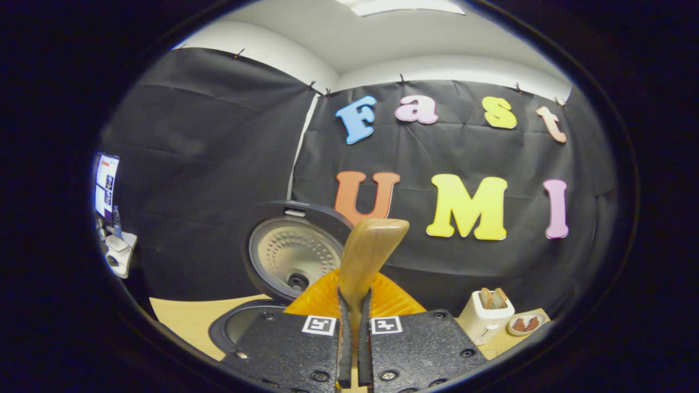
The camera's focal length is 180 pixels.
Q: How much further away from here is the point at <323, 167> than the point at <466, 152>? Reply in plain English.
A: The front-to-back separation from the point at <466, 152> back to the point at <323, 167> is 26.4 cm.
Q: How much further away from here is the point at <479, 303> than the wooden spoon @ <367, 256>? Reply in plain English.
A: The front-to-back separation from the wooden spoon @ <367, 256> back to the point at <479, 303> is 23.6 cm.
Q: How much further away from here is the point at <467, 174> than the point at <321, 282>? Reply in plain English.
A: The front-to-back separation from the point at <321, 282> back to the point at <467, 174> is 54.6 cm.
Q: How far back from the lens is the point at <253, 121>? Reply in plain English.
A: Along the camera's viewing axis, the point at <253, 121> is 84.3 cm out.
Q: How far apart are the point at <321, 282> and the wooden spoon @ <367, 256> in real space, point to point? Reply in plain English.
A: The direct distance between the point at <321, 282> and the wooden spoon @ <367, 256> works out to 4.7 cm.
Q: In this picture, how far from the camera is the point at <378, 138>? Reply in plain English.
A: The point at <378, 138> sits 86.2 cm from the camera.
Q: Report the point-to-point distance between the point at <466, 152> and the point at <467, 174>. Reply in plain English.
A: The Euclidean distance from the point at <466, 152> to the point at <467, 174> measures 12.7 cm.
